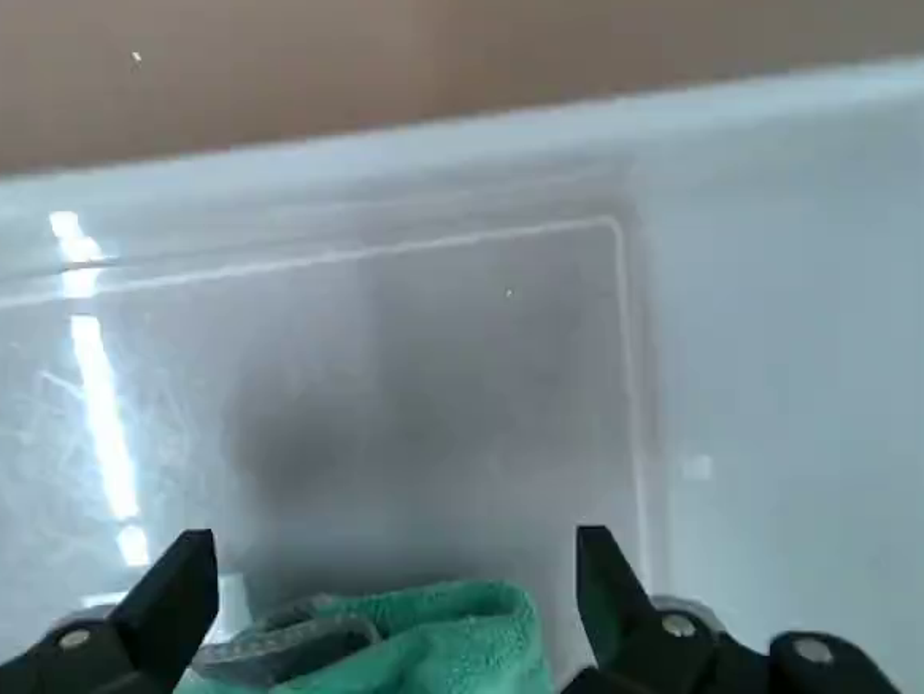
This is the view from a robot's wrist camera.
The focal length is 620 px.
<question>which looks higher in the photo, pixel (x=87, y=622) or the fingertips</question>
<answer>The fingertips</answer>
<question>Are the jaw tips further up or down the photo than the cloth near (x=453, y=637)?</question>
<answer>Up</answer>
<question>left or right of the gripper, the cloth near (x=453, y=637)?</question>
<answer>Right</answer>
